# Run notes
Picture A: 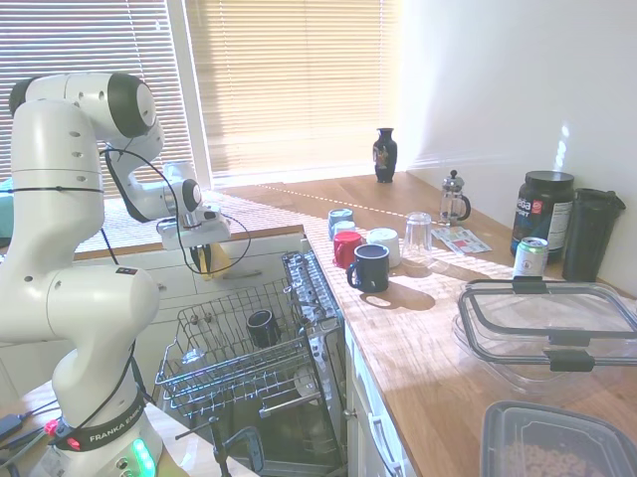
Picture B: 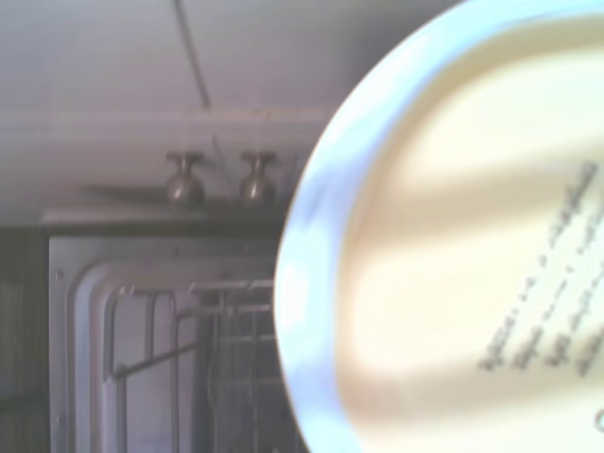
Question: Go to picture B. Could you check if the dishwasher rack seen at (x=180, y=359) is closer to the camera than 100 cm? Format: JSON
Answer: {"result": true}

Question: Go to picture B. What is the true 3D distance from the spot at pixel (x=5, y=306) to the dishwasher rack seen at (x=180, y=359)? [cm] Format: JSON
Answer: {"result_cm": 47.2}

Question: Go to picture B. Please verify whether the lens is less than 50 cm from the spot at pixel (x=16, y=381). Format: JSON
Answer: {"result": false}

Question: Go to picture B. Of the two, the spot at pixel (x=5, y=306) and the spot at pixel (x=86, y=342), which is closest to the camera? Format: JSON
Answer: {"result": "spot at pixel (x=86, y=342)"}

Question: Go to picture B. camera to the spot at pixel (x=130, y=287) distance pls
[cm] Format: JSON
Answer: {"result_cm": 48.9}

